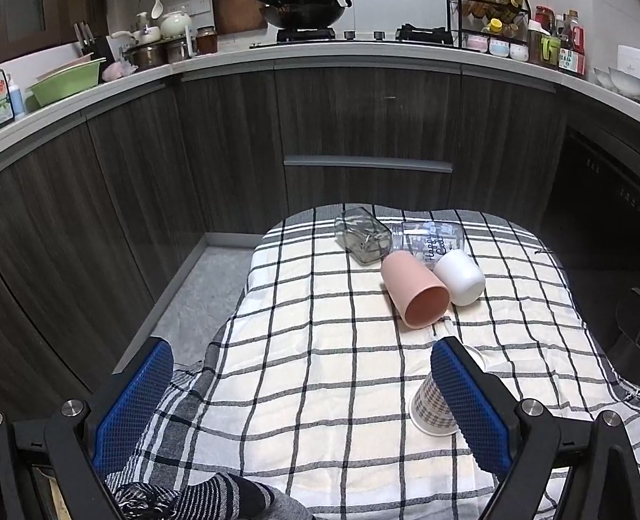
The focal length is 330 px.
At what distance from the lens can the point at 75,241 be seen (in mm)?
638

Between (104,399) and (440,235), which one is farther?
(440,235)

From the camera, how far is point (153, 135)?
91.0cm

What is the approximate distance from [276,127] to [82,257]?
2.415ft

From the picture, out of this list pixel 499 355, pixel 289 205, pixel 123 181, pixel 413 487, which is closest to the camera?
pixel 413 487

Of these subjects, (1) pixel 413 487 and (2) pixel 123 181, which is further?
(2) pixel 123 181

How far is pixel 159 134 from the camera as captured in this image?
938 mm

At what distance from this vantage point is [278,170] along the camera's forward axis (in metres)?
1.131

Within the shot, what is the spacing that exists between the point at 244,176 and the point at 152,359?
3.782 feet

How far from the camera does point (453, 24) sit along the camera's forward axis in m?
1.099

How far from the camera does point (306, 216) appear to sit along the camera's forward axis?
68.3 cm

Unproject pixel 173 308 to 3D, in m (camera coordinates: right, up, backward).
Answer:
(-0.547, -0.186, -1.127)

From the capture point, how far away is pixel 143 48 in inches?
45.43

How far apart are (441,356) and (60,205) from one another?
0.813m

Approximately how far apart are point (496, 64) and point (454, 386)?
104.7 centimetres

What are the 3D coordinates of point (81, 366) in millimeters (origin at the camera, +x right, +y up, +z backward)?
(-626, -292, -658)

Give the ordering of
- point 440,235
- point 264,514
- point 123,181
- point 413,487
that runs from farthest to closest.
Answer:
1. point 123,181
2. point 440,235
3. point 413,487
4. point 264,514

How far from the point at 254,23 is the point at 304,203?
37.45 inches

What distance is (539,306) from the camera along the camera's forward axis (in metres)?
0.445

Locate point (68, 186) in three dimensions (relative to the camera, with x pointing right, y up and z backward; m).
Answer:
(-0.599, 0.171, -0.589)

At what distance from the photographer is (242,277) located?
1.264m

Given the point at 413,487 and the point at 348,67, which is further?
the point at 348,67

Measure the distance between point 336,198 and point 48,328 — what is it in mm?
1007
